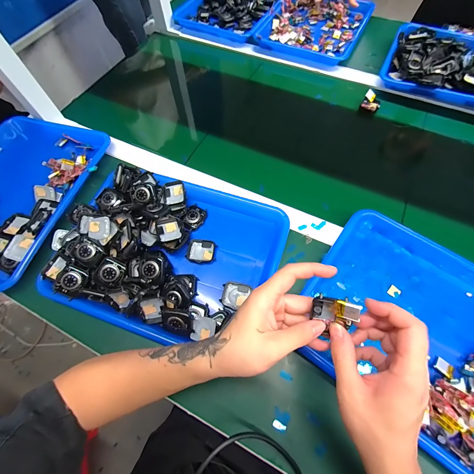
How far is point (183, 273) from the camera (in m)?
0.353
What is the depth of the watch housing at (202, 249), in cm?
39.4
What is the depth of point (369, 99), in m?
0.541
